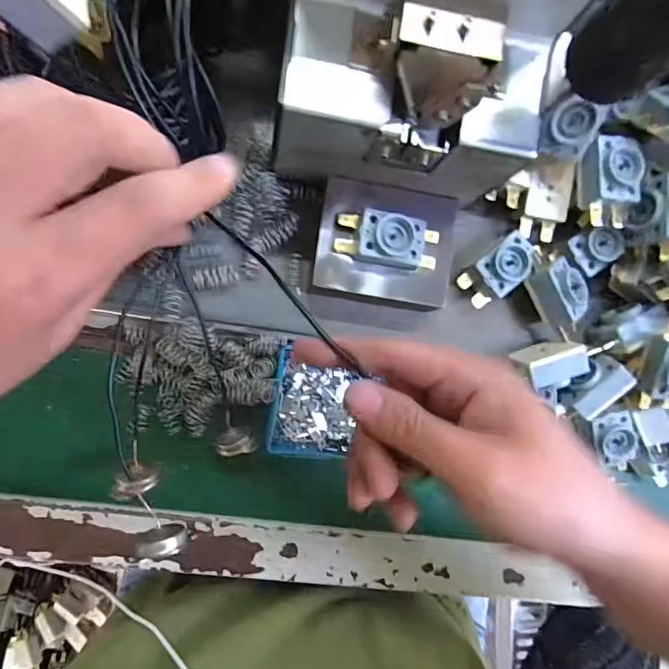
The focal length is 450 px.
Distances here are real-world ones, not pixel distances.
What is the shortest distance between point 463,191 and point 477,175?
11 mm

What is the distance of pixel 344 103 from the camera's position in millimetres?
216

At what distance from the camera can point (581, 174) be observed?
29.1 centimetres

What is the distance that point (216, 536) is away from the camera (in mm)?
294

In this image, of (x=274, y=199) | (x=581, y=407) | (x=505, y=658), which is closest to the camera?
(x=274, y=199)

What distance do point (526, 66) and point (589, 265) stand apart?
0.130m

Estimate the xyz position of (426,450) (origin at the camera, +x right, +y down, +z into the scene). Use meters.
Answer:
(0.035, 0.045, 0.177)

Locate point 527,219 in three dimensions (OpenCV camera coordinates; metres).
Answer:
(0.120, -0.072, 0.300)

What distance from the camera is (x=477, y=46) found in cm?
20.0

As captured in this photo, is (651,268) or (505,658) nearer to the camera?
(651,268)

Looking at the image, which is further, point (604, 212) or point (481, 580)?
point (481, 580)

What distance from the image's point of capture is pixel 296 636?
292mm

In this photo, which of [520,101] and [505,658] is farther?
[505,658]

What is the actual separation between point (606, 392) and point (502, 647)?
0.437 metres

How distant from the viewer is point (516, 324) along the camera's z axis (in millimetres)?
311

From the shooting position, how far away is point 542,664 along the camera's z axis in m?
0.539

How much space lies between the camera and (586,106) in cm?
26.6

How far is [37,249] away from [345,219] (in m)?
0.179

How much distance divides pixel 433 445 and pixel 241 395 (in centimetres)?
14.4

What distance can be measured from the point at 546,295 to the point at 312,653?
0.271 metres

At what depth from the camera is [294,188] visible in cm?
27.8

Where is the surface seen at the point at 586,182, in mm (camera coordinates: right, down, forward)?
(148, -90, 288)

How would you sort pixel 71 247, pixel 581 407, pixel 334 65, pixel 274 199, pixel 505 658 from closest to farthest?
pixel 71 247 < pixel 334 65 < pixel 274 199 < pixel 581 407 < pixel 505 658
